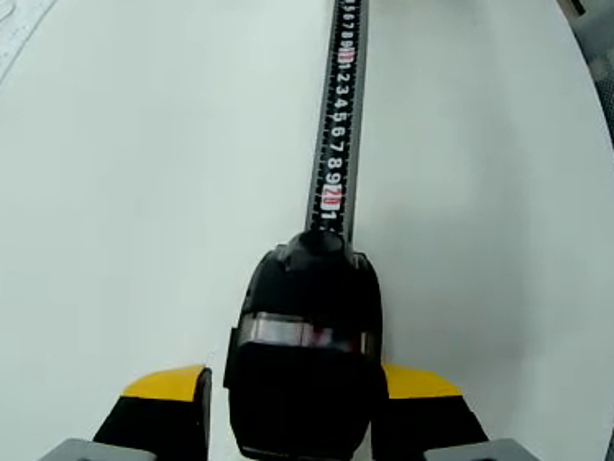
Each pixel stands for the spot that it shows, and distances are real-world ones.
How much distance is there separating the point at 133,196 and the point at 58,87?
15.1 cm

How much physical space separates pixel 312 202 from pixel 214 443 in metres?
0.146

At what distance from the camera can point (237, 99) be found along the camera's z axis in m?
0.215

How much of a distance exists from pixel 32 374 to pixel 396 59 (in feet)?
1.124

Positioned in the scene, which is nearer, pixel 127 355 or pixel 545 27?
pixel 127 355

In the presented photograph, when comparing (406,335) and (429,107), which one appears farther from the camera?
(429,107)

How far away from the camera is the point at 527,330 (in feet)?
0.572

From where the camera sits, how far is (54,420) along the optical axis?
15.9 cm

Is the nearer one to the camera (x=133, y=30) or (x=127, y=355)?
(x=127, y=355)

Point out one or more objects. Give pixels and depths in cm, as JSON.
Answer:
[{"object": "tape measure case", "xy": [309, 309], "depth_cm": 9.1}]

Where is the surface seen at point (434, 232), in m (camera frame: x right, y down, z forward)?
(0.073, 0.002, 0.191)

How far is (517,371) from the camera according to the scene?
16.8cm

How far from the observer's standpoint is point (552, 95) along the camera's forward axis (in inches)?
8.57

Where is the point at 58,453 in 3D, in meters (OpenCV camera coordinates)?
(-0.054, 0.051, 0.050)

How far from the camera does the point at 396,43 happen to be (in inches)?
8.97

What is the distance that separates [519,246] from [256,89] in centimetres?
19.9

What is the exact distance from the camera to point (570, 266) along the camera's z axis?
0.183m

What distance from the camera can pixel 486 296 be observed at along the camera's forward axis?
18.1 cm
